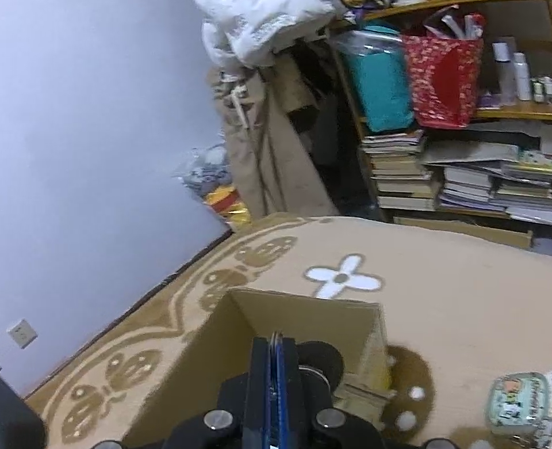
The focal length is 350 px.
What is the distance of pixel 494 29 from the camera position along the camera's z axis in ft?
2.63

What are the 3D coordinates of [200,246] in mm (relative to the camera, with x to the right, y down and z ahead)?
(-308, 86, 1435)

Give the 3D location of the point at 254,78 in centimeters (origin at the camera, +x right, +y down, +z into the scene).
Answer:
(-6.7, -47.0, 107.2)

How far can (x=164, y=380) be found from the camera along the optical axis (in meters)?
0.25

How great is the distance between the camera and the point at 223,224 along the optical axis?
4.871ft

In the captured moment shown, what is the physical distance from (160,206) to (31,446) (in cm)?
126.0

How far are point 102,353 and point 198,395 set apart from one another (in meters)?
0.32

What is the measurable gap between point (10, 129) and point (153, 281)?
2.626ft

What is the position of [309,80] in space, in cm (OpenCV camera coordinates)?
(11.8, -50.4, 116.9)

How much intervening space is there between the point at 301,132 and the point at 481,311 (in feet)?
3.39

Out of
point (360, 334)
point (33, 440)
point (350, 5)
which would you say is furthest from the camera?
point (350, 5)

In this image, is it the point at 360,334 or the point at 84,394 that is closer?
the point at 360,334

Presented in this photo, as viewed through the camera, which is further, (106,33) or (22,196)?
(106,33)

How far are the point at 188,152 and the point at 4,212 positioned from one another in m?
0.74

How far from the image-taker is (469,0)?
26.02 inches

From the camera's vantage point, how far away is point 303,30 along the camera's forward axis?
793mm

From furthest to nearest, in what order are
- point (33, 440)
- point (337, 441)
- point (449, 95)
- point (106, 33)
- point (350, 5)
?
point (106, 33) → point (350, 5) → point (449, 95) → point (33, 440) → point (337, 441)

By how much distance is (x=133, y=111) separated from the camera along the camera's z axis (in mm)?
1193

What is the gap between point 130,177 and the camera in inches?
48.04

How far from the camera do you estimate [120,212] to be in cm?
120.9

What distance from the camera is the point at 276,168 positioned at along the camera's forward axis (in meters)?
1.25

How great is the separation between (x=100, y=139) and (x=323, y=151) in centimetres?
80.9
